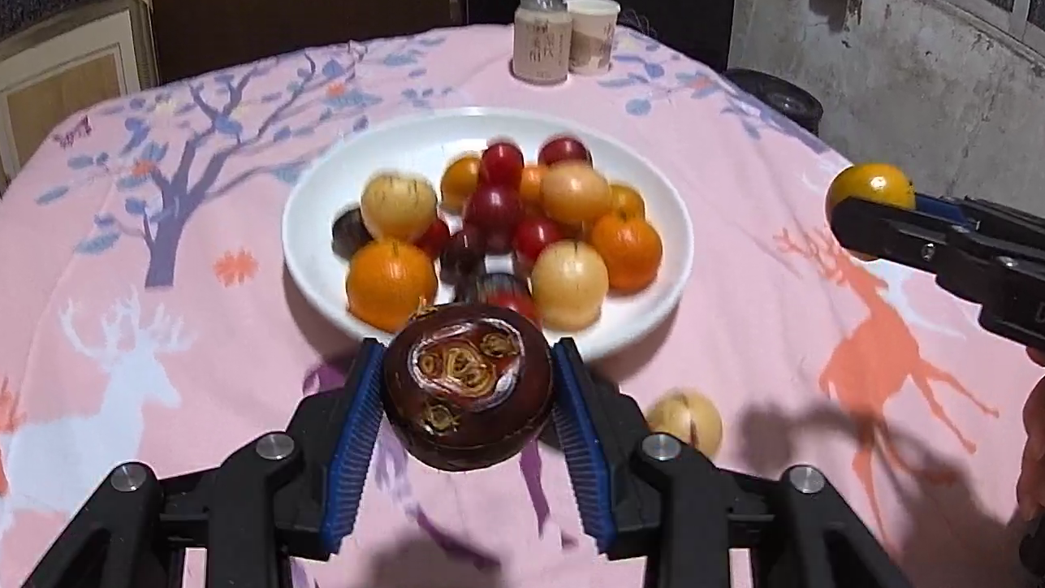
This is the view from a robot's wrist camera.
> depth check: the paper cup vs the dark chestnut located at (466,374), which is farther
A: the dark chestnut B: the paper cup
B
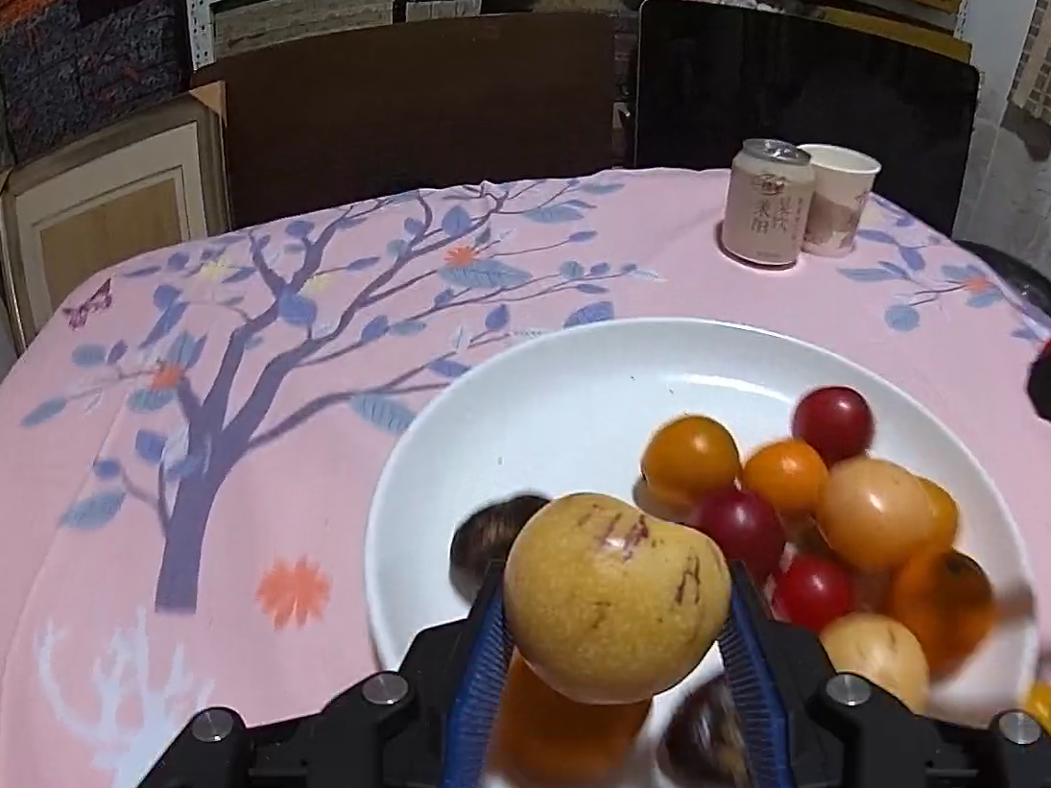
> depth check: the yellow fruit located at (614,595) vs the can located at (769,175), which is farther
A: the yellow fruit B: the can
B
